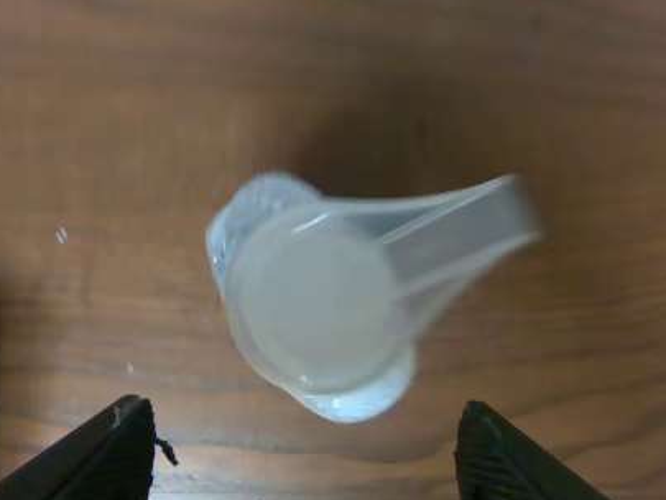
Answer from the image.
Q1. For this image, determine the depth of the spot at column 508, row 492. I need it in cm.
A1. roughly 7.1 centimeters

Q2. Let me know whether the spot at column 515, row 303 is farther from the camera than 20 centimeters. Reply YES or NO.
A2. YES

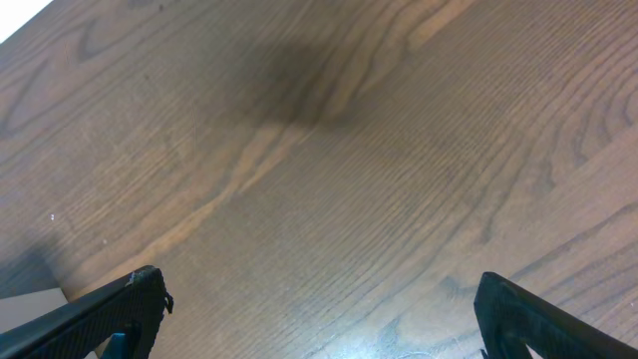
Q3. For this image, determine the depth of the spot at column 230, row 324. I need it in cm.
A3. roughly 30.6 centimeters

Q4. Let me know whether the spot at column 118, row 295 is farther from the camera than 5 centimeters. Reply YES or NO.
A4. YES

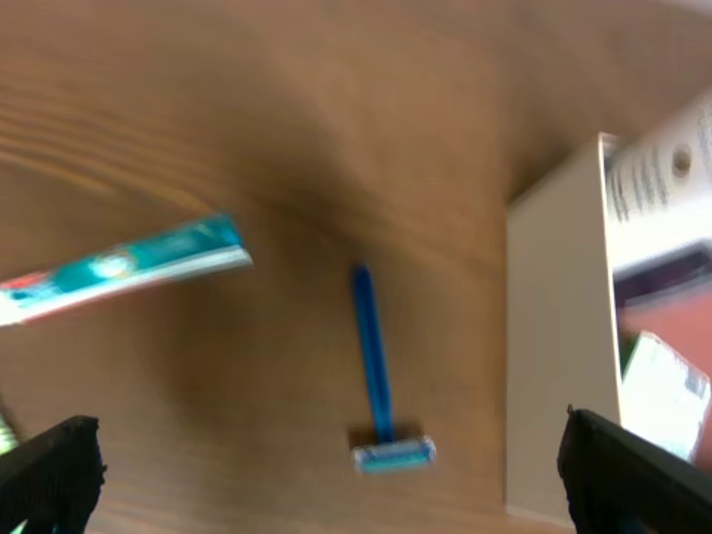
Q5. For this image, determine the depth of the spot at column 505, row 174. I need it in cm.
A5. roughly 35.6 centimeters

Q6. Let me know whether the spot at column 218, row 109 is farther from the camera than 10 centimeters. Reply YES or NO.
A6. YES

